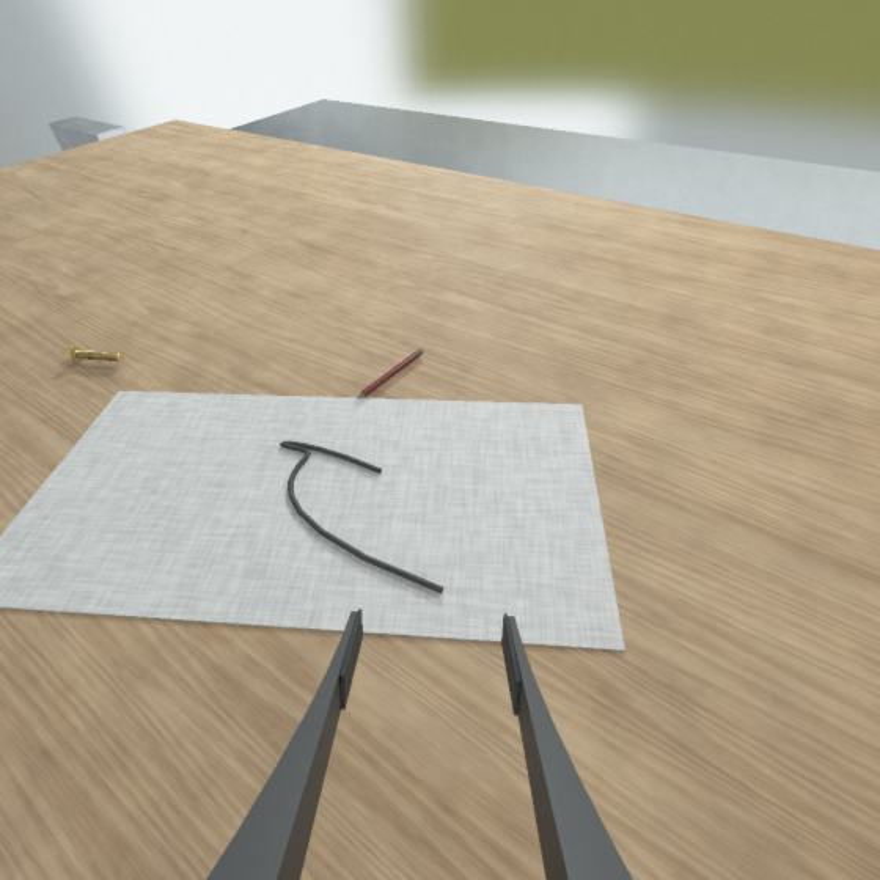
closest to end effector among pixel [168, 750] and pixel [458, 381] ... pixel [168, 750]
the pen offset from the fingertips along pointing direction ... 36.9 centimetres
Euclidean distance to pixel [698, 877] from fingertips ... 21.4 centimetres
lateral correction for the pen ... 5.3 centimetres left
